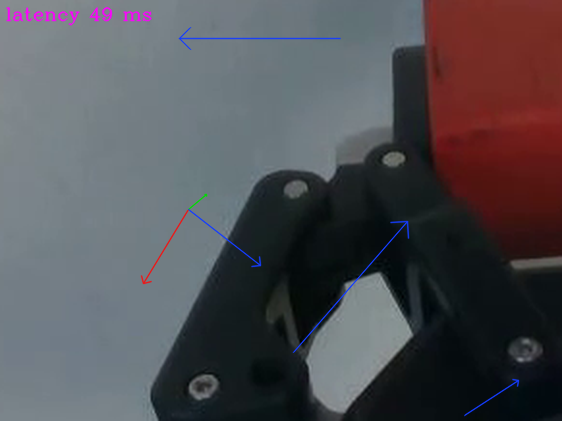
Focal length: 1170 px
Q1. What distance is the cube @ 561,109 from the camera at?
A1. ~17.5 cm

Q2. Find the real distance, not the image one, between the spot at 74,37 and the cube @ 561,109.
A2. ~22.1 cm

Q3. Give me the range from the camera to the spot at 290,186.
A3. ~18.8 cm

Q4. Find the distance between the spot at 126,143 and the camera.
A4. ~39.5 cm

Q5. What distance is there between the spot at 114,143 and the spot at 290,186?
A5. ~21.5 cm

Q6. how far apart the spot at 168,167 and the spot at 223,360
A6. ~24.6 cm

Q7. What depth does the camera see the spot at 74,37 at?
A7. ~36.7 cm

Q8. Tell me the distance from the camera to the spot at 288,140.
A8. ~39.0 cm

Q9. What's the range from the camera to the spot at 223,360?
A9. ~15.8 cm

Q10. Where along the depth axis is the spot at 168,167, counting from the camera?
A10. ~40.0 cm

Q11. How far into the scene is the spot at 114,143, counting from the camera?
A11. ~39.5 cm

